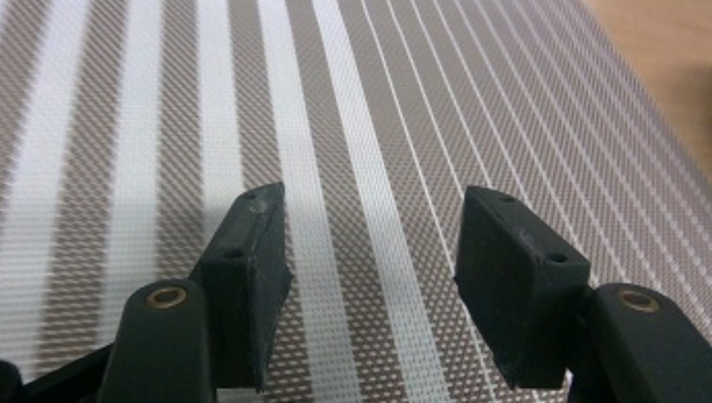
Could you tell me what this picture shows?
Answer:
It shows a robot gripper's open fingers over a striped woven mat, with a bit of a light brown surface in the top right corner.
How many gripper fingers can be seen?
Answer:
Two gripper fingers can be seen.
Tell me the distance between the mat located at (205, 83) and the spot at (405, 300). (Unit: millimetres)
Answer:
Around 90 millimeters.
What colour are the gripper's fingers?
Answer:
The gripper's fingers are black.
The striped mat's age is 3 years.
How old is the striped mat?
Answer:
The striped mat is 3 years old.
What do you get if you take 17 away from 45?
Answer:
28
